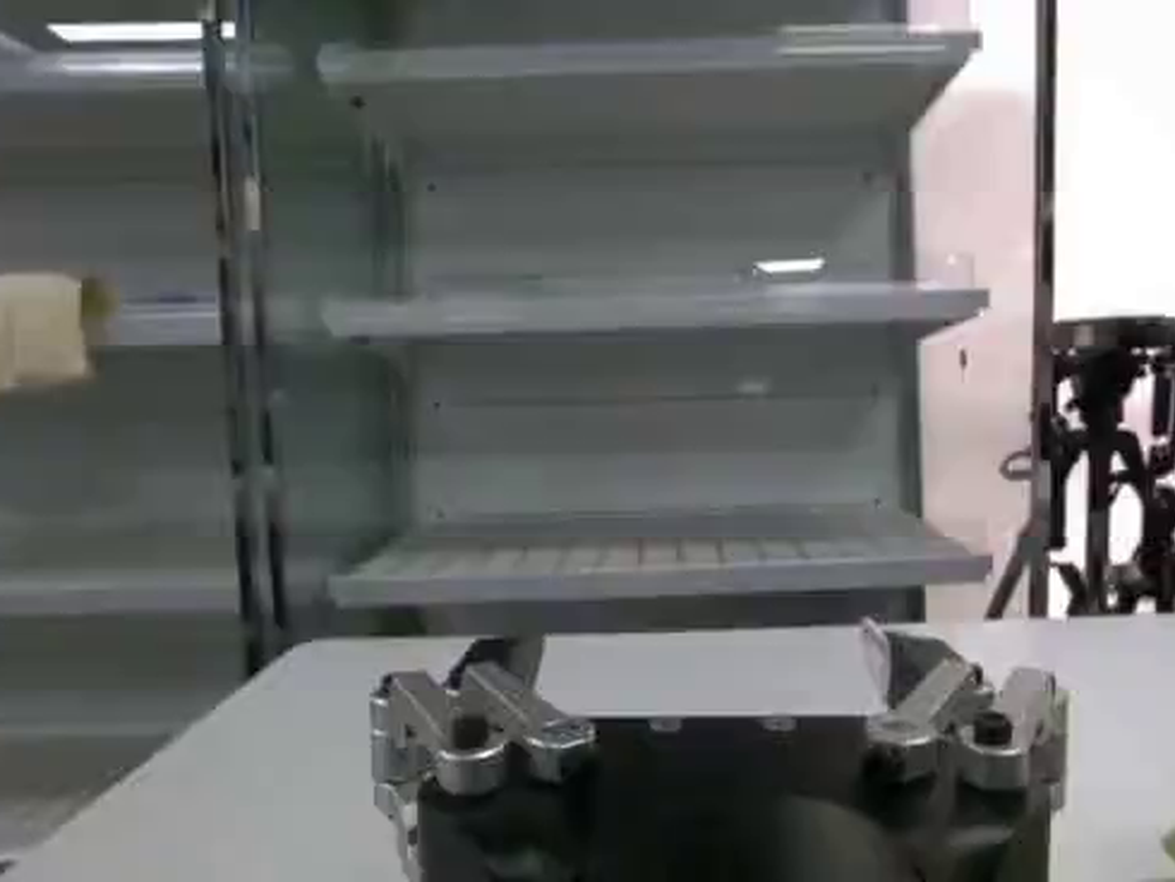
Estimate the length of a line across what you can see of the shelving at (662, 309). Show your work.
Actual size ≈ 90.4 cm
Endpoints: (322, 320), (988, 299)
Size in pixels = √((988 - 322)² + (320 - 299)²) = 666 px
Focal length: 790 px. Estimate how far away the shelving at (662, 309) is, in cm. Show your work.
Distance = focal length · actual size / size in pixels = 790 · 90.4 / 666 = 107.2 cm
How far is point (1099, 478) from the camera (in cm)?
120.1
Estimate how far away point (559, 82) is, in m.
1.095
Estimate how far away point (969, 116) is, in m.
1.450
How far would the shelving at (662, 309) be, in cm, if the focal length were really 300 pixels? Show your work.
Distance = focal length · actual size / size in pixels = 300 · 90.4 / 666 = 40.7 cm
